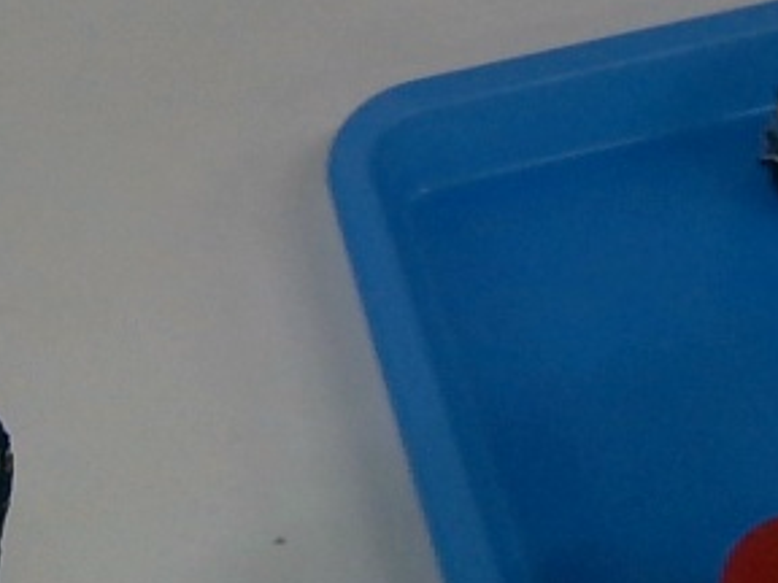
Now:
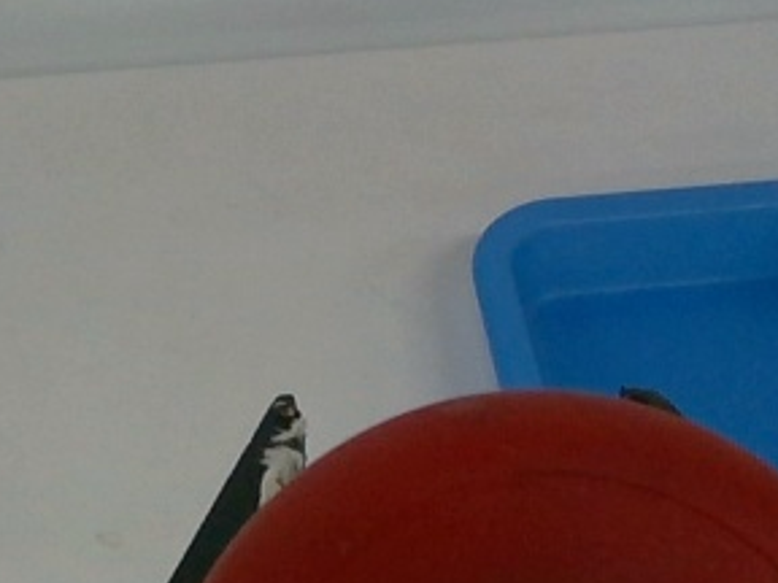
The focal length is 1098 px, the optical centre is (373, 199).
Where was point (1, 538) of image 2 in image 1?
out of view
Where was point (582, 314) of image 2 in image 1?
[461, 205]
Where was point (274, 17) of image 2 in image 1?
out of view
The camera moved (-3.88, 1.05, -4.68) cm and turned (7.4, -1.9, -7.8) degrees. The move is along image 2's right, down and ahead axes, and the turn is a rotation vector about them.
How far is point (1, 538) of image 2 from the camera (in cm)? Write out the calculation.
Match in image 1: out of view, so can't triangulate
Depth by eye ≈ 33.8 cm
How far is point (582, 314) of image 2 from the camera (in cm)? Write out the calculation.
Match in image 1: (461, 205)
Lens distortion: small
Corrected for the turn = (461, 205) rotated by (-7.4, 1.9, 7.8) degrees = (487, 362)
Parallax in x = 487 - 582 = -95 px
Pixels from centre = 487 - 373 = 114 px
Depth = (focal length × move right - pixels from centre × move ahead) / parallax = (1098 × (-3.88) - 114 × (-4.68)) / (-95) = (-4260.24 - (-533.52)) / (-95) = -3726.72 / (-95) = 39.2 cm
